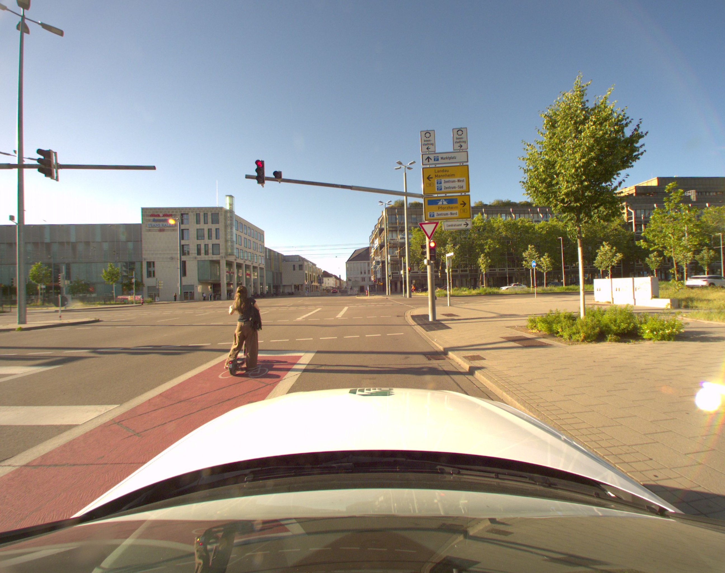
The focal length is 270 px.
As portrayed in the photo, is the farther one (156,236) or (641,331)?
(156,236)

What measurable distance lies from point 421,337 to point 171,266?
2749 inches

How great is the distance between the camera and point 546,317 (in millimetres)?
7307

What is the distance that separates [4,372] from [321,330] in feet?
22.4

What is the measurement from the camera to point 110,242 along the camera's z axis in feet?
196

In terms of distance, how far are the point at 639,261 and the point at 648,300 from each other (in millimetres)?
83457

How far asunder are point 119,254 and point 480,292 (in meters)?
74.1

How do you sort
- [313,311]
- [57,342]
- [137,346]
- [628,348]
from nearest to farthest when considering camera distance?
[628,348] → [137,346] → [57,342] → [313,311]

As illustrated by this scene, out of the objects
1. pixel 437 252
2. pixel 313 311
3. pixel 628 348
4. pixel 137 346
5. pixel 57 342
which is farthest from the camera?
pixel 437 252

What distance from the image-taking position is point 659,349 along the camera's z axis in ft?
16.7

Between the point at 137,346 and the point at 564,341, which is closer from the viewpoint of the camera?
the point at 564,341

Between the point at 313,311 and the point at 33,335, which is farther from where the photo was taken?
the point at 313,311

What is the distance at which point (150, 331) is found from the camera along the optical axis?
9.96m

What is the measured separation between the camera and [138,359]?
5867 millimetres

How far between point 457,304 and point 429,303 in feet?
9.55

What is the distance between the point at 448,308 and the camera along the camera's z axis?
644 inches

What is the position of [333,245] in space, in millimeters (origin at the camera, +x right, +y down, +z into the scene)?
(-4315, -4877, 34244)

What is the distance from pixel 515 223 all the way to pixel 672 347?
61.7m

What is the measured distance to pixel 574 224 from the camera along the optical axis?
24.1 feet

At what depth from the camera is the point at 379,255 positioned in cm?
6968

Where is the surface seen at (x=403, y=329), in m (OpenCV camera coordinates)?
(1.23, 1.51, 9.22)

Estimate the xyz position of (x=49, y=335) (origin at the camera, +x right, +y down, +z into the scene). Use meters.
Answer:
(-10.83, 1.71, 9.23)

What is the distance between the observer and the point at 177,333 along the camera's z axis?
943 centimetres
